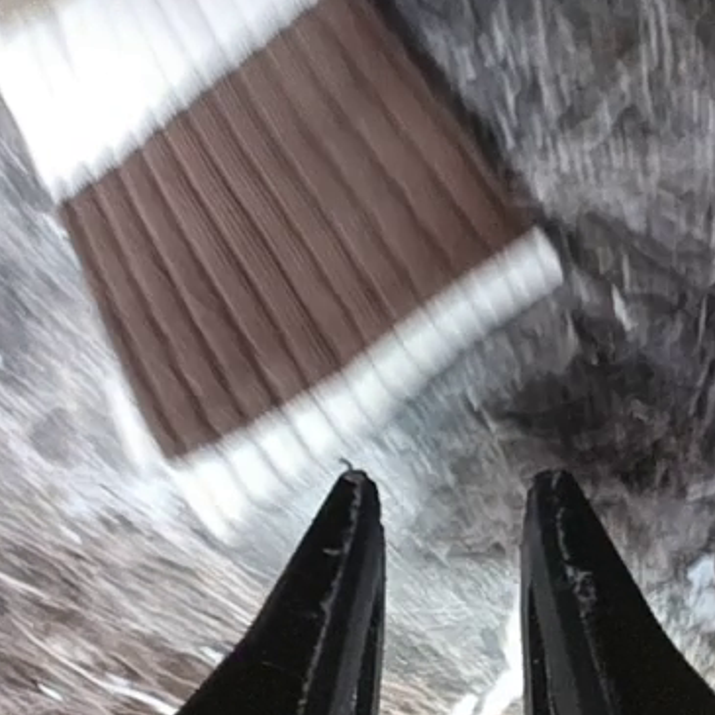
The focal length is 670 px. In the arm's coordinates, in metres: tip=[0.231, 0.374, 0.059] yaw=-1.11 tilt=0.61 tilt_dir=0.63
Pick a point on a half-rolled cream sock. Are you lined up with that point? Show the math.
Half-rolled cream sock: pixel (298, 239)
Where the gripper would land if lowered straight down: (485, 426)
Gap right in the picture ≈ -0.033 m
Gap up in the picture ≈ 0.037 m
Picture right, in the arm's axes = (cos(yaw), sin(yaw)) = (cos(-1.11), sin(-1.11)) = (0.445, -0.896)
Picture up, in the arm's axes = (-sin(yaw), cos(yaw)) = (0.896, 0.445)
Move = gap right × picture right + gap up × picture up = -0.033 × (0.445, -0.896) + 0.037 × (0.896, 0.445) = (0.018, 0.046) m
Goal = tip + move = (0.231, 0.374) + (0.018, 0.046) = (0.249, 0.420) m
Length of the move = √(0.018² + 0.046²) = 0.049 m
Lined up (within 0.02 m)? 0.049 ≥ 0.02, so no
